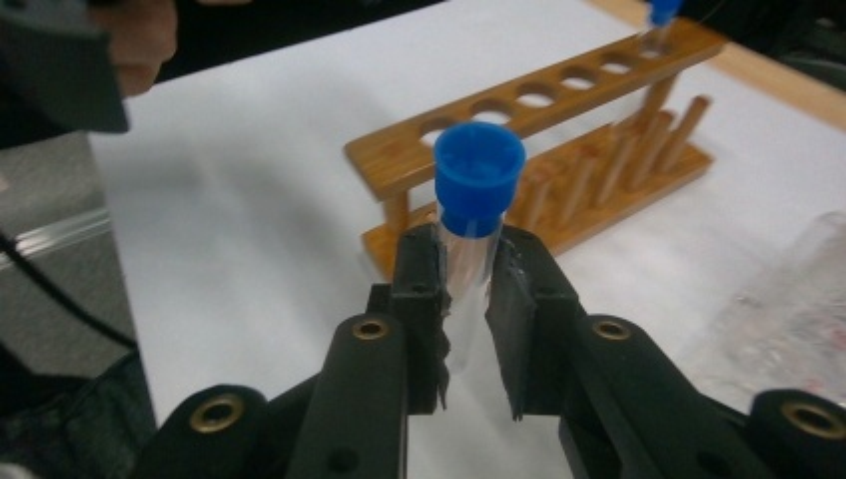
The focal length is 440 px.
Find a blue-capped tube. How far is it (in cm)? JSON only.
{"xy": [479, 154], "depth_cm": 6.7}
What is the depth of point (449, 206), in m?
0.069
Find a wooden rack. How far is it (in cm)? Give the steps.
Location: (565, 204)
Edge pixels: (521, 78), (580, 239)
Span in pixels = sqrt((580 - 521)^2 + (239 - 78)^2) = 171 px
True span ≈ 10.0 cm
Distance from the camera = focal length * true span / span in pixels = 440 * 10.0 / 171 = 25.7 cm
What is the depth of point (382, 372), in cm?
6.0
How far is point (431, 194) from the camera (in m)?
0.301
